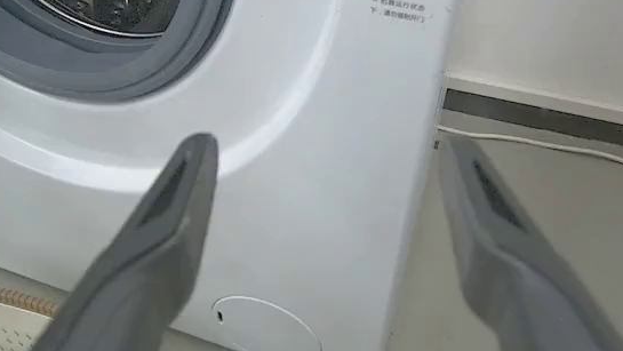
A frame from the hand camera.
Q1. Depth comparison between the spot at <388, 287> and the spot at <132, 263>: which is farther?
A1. spot at <388, 287>

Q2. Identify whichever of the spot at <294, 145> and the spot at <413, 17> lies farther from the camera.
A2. spot at <294, 145>

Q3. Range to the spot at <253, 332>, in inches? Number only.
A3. 22.5

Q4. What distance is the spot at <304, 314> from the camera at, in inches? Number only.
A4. 20.4

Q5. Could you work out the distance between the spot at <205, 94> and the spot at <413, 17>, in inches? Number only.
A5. 6.9

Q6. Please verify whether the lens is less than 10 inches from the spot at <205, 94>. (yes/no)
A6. No.

